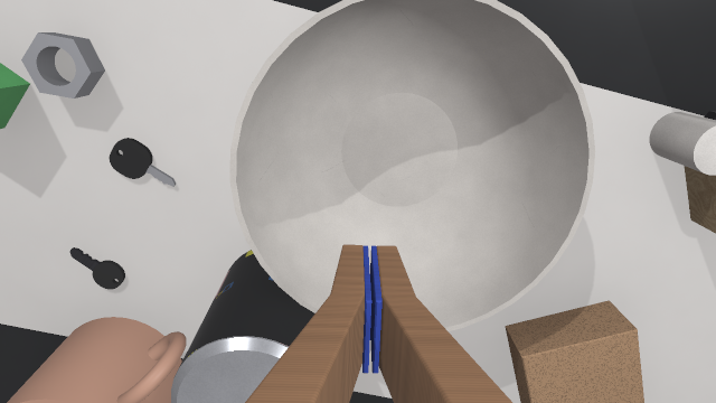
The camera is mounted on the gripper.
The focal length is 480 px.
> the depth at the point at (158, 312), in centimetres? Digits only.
33.3
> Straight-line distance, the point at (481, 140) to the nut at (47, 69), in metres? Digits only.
0.254
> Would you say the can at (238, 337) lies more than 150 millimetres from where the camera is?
Yes
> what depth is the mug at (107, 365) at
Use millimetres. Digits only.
291
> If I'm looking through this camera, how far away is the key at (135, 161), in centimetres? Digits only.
29.4
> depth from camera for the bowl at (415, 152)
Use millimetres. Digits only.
295
